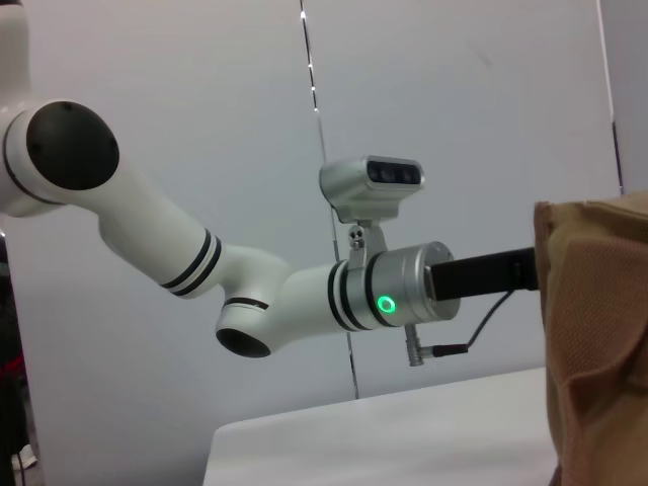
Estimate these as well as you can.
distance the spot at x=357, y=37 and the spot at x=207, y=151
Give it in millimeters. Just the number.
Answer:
253
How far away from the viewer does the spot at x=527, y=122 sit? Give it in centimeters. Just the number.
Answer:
87.3
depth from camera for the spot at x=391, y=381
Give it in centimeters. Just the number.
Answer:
85.8
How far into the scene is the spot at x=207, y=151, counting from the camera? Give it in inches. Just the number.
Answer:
31.7
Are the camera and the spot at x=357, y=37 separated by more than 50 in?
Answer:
no
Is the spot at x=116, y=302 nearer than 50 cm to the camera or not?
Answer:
no
